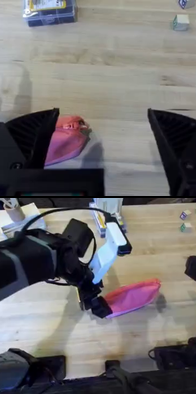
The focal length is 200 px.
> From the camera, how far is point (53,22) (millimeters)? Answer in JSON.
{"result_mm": 530}
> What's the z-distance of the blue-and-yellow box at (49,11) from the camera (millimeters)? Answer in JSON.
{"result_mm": 511}
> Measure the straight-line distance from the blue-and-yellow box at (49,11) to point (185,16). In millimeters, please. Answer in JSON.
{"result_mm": 348}
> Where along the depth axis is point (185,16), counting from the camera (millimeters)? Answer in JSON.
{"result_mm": 500}
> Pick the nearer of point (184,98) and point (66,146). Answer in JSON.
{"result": "point (66,146)"}
